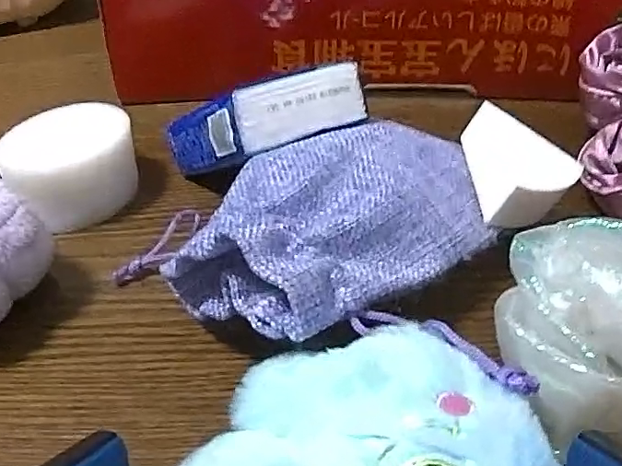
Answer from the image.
What's the distance to the white round sponge at (68, 158) from the camera position? Measure in cm. Roughly is fine.
25
Guess the length of the purple pouch at (330, 225). Measure in cm. Roughly is fine.
10
How far is the white round sponge at (68, 158) away from the purple pouch at (330, 225)? Measure in cm. Roughly is fine.
12
